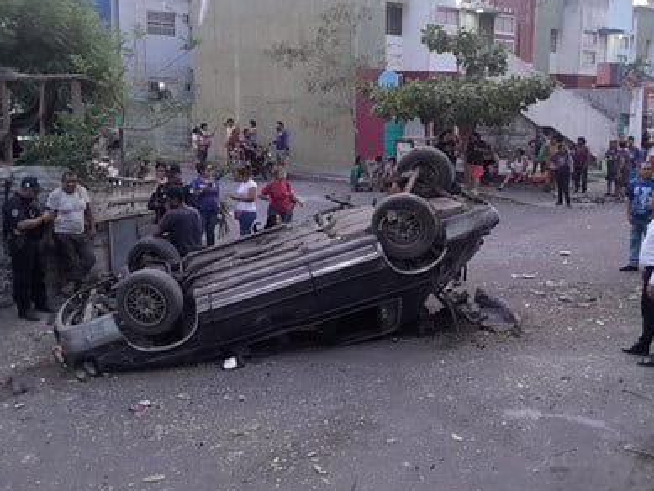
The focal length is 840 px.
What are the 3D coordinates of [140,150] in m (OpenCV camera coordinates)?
(-3.78, -1.93, 17.11)

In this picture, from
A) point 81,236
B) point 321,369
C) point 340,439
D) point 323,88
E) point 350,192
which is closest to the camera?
point 340,439

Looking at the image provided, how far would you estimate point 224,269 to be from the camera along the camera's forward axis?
819cm

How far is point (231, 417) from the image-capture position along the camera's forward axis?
6618mm

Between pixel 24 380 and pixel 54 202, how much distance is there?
2695mm

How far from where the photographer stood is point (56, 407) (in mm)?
7010

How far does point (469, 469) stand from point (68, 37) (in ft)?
40.0

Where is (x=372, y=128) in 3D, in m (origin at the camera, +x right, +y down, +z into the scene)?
(1.32, -3.41, 24.26)

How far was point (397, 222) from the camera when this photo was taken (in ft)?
25.0

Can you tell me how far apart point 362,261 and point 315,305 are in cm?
59

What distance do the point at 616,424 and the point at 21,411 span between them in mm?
4674

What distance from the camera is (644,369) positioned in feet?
24.1

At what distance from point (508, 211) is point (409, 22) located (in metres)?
9.78

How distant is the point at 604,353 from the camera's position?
7.87 meters

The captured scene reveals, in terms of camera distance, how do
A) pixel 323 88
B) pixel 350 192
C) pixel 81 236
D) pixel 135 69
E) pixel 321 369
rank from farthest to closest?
pixel 135 69 > pixel 323 88 > pixel 350 192 > pixel 81 236 > pixel 321 369

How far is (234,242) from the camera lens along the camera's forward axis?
9230mm

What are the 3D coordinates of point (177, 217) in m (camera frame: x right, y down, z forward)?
(-1.69, -0.32, 9.57)

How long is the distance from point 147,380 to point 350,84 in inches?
690

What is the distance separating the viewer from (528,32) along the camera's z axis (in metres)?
30.2

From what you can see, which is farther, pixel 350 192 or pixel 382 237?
pixel 350 192

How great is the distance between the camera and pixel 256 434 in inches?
248

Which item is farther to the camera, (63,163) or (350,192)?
(350,192)

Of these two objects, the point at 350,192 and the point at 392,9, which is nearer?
the point at 350,192
